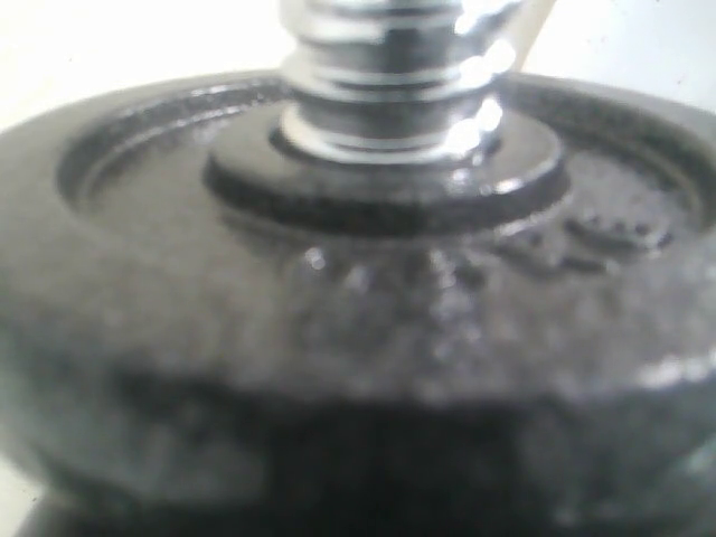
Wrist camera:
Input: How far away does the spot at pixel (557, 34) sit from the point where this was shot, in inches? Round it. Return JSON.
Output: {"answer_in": 8}
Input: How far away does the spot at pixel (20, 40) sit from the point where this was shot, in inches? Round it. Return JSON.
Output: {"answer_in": 6}
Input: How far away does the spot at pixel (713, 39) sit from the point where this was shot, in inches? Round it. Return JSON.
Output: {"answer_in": 8}
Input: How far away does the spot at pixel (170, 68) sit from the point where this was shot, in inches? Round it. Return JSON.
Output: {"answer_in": 7}
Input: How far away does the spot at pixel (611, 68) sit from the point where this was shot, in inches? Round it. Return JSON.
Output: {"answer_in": 8}
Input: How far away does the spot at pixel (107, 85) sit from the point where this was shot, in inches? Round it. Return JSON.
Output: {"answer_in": 7}
